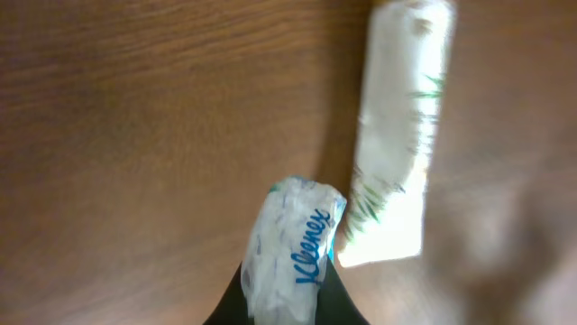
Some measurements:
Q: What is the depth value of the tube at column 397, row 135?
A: 19.6 cm
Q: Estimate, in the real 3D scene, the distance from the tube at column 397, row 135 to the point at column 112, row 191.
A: 20.8 cm
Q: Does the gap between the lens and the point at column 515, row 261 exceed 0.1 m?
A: yes
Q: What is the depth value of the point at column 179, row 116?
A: 21.5 cm
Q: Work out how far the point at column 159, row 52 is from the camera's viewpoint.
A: 20.5 cm
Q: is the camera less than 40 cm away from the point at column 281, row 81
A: yes
